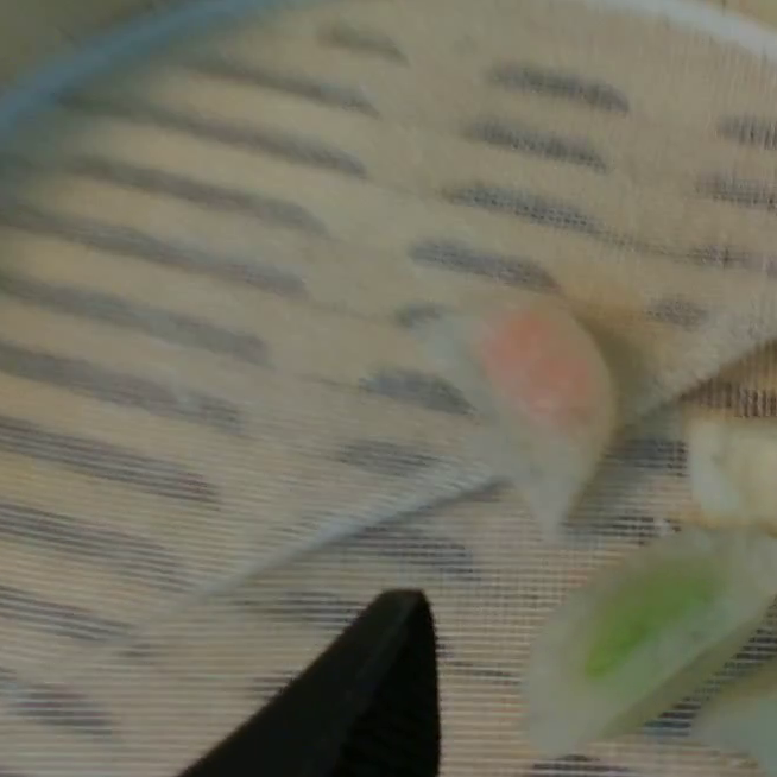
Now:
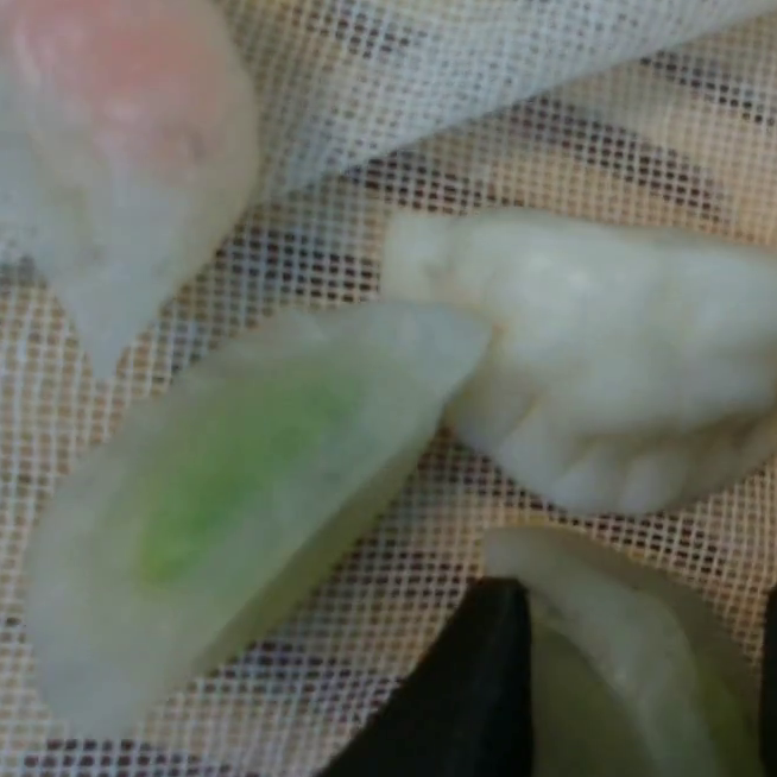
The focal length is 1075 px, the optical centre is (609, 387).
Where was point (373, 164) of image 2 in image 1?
[678, 409]
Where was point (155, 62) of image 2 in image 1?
[558, 374]
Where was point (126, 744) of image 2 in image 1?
[571, 765]
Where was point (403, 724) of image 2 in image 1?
on the gripper
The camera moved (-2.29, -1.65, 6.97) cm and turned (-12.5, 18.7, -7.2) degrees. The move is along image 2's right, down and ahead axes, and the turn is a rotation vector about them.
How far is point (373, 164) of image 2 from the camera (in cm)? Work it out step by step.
Same point in image 1: (678, 409)
Lens distortion: small
With the camera's turn undone = (678, 409) rotated by (12.5, -18.7, 7.2) degrees = (330, 153)
Shift in x = 330 - 373 = -43 px
Pixels from centre = 330 - 609 = -279 px
Depth = (focal length · move right - pixels from centre · move ahead) / shift = (1075 · (-2.29) - (-279) · 6.97) / (-43) = (-2461.75 - (-1944.63)) / (-43) = -517.12 / (-43) = 12.0 cm
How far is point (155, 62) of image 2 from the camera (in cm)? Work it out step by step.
Same point in image 1: (558, 374)
Lens distortion: small
With the camera's turn undone = (558, 374) rotated by (12.5, -18.7, 7.2) degrees = (198, 93)
Shift in x = 198 - 155 = 43 px
Pixels from centre = 198 - 609 = -411 px
Depth = (focal length · move right - pixels from centre · move ahead) / shift = (1075 · (-2.29) - (-411) · 6.97) / 43 = (-2461.75 - (-2864.67)) / 43 = 402.92 / 43 = 9.4 cm
